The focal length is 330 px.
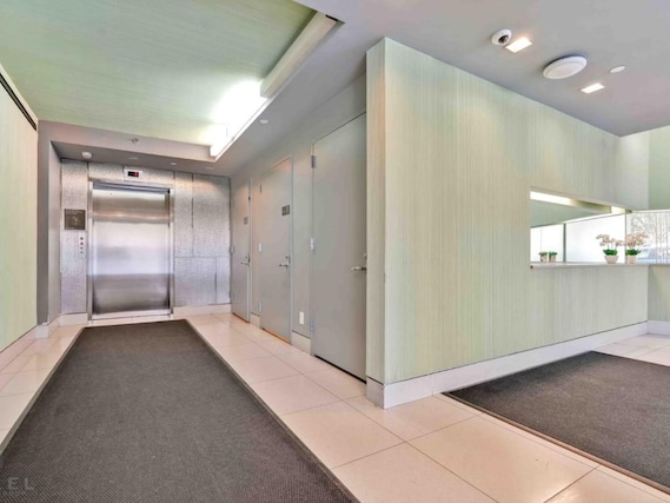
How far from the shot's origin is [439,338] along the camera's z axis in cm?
281

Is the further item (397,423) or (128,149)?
(128,149)

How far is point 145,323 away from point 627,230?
24.8 feet

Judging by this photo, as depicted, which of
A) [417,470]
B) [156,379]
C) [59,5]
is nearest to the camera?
[417,470]

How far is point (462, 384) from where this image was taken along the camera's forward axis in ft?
9.65

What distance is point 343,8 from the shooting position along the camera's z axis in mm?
2148

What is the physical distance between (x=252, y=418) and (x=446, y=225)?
212 centimetres

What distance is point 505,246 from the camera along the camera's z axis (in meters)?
3.29

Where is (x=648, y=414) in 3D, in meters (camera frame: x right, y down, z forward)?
(2.26, 1.17, 2.53)

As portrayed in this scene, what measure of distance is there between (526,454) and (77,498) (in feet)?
7.71

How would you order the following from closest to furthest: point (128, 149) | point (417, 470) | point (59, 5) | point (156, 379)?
point (417, 470)
point (59, 5)
point (156, 379)
point (128, 149)

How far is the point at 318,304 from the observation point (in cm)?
360

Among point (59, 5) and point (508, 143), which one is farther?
point (508, 143)

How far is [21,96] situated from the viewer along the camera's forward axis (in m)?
3.60

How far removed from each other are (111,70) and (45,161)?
2.22m

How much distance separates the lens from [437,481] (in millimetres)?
1718

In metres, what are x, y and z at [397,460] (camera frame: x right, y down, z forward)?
(0.34, 1.16, 1.88)

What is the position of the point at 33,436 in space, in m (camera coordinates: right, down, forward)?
(-1.87, 1.14, 1.98)

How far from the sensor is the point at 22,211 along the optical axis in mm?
3733

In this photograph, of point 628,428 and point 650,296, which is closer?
point 628,428

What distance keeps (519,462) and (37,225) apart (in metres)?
5.70

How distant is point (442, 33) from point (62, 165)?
5793 millimetres

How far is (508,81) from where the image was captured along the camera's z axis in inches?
125
